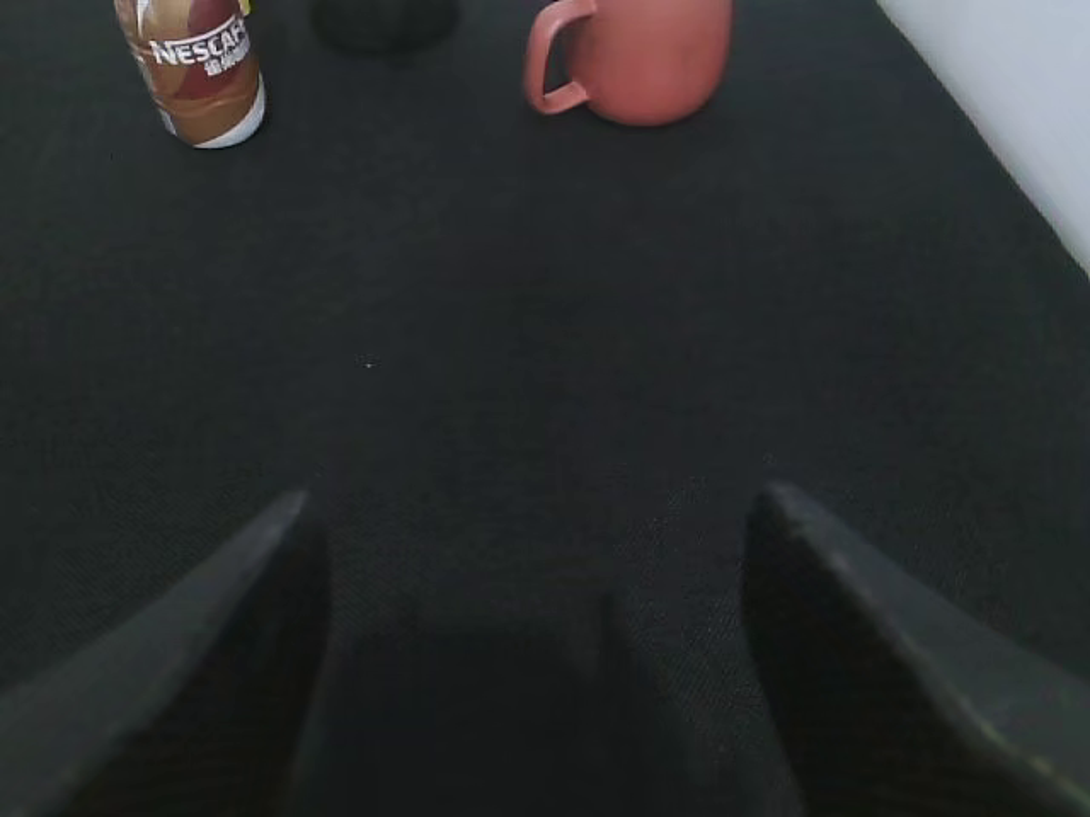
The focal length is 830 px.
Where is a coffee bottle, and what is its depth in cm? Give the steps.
Position in the image: (191, 67)
Edges: (143, 79), (257, 58)
Span in pixels = sqrt((257 - 143)^2 + (79 - 58)^2) = 116 px
Real span: about 4.9 cm
Distance from the camera = focal length * real span / span in pixels = 830 * 4.9 / 116 = 35.1 cm
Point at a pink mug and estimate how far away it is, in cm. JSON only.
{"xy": [637, 50], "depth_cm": 37.4}
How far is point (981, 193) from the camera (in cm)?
36.4
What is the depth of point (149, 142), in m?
0.394
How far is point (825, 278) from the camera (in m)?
0.335
